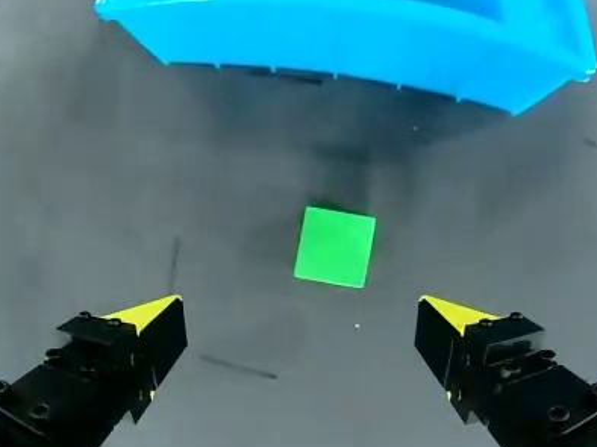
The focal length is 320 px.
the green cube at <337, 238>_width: 29 millimeters
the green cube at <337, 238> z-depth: 130 millimeters
